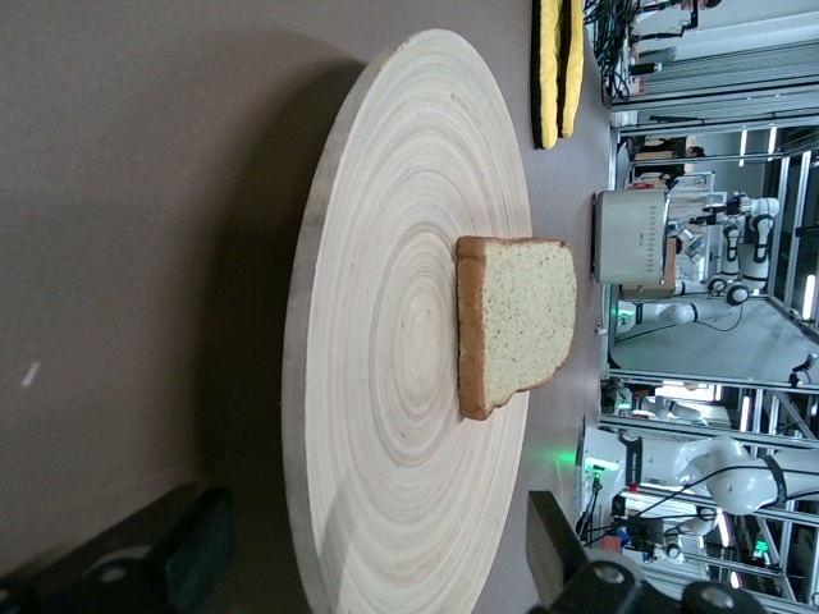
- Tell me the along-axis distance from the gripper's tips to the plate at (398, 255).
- About 3.1 in.
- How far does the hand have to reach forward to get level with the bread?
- About 6.9 in.
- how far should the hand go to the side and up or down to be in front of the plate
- Right: 0.1 in; up: 3.3 in.
